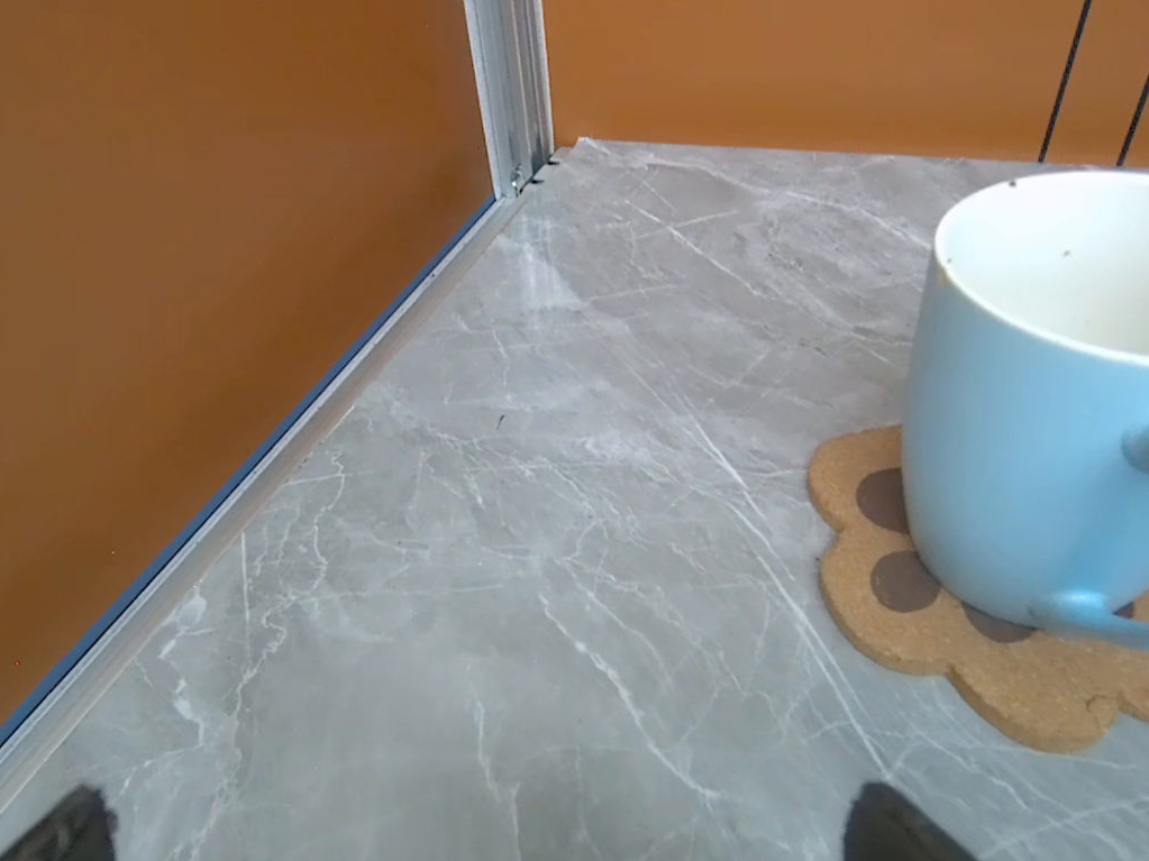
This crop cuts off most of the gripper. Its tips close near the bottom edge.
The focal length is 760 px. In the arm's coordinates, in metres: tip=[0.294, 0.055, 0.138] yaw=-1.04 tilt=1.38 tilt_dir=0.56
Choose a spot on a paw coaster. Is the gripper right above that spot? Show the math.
Paw coaster: pixel (1050, 686)
Spot straight below the gripper: below the picture
Offset right in the picture: about 0.151 m
Offset up in the picture: about 0.079 m
Picture right, in the arm's axes = (cos(yaw), sin(yaw)) = (cos(-1.04), sin(-1.04)) = (0.506, -0.862)
Picture up, in the arm's axes = (-sin(yaw), cos(yaw)) = (0.862, 0.506)
Move = offset right * picture right + offset up * picture up = 0.151 * (0.506, -0.862) + 0.079 * (0.862, 0.506) = (0.145, -0.090) m
Goal = tip + move = (0.294, 0.055) + (0.145, -0.090) = (0.439, -0.035) m
Length of the move = sqrt(0.145^2 + (-0.090)^2) = 0.171 m
Lined up (within 0.02 m)? 0.171 >= 0.02, so no
